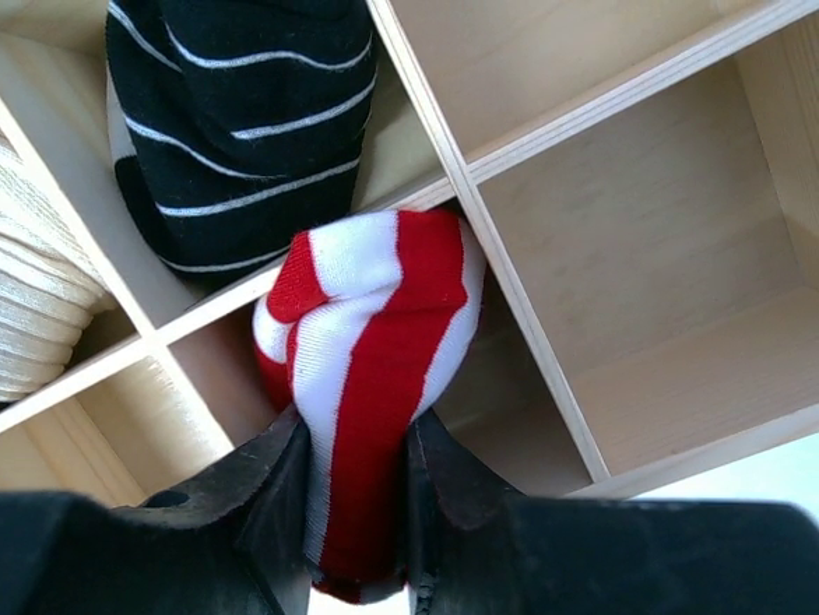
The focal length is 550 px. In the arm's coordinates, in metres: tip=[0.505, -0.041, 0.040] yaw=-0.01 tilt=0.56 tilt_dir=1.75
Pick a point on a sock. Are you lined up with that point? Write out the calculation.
Sock: at (366, 317)
Spot straight below the gripper: (363, 400)
Offset right in the picture ≈ 0.005 m
Offset up in the picture ≈ 0.032 m
Picture right, in the arm's axes = (cos(yaw), sin(yaw)) = (cos(-0.01), sin(-0.01)) = (1.000, -0.010)
Picture up, in the arm's axes = (-sin(yaw), cos(yaw)) = (0.010, 1.000)
Move = offset right × picture right + offset up × picture up = 0.005 × (1.000, -0.010) + 0.032 × (0.010, 1.000) = (0.005, 0.032) m
Target = tip + move = (0.505, -0.041) + (0.005, 0.032) = (0.510, -0.009) m
Distance to move = √(0.005² + 0.032²) = 0.032 m
Lined up (within 0.02 m)? 0.032 ≥ 0.02, so no
